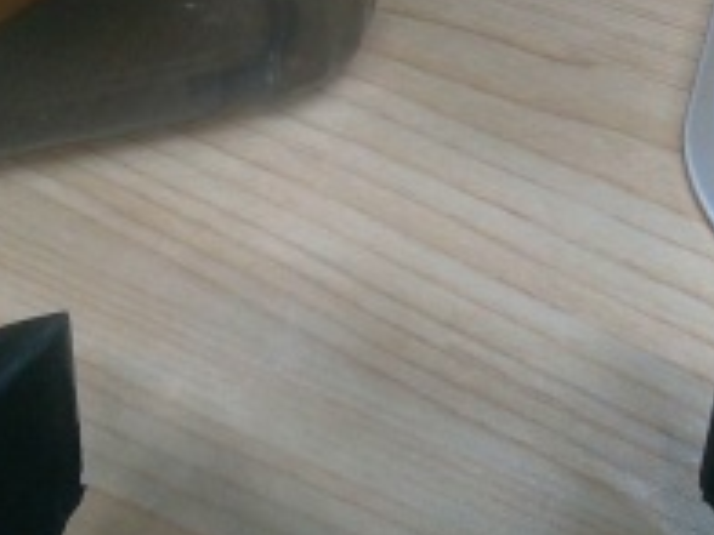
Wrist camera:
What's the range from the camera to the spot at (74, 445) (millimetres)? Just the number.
85
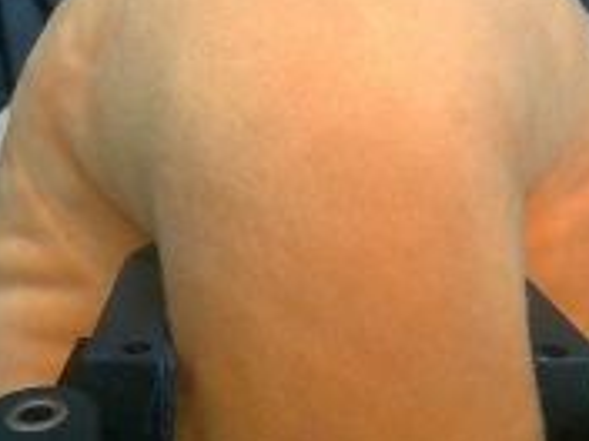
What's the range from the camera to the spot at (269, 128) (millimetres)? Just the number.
76
